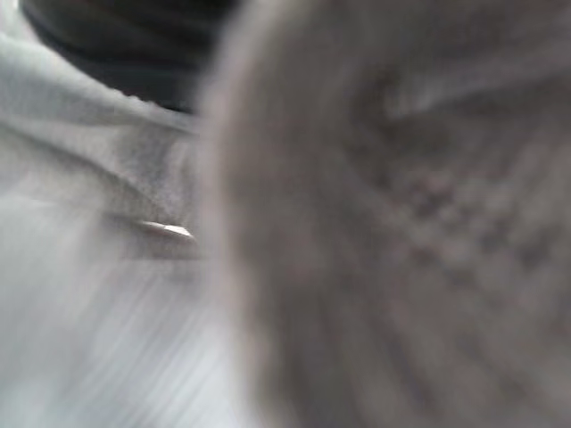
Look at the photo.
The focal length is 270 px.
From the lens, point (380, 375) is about 5 centimeters away.
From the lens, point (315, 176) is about 5 centimeters away.
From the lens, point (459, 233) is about 5 centimeters away.
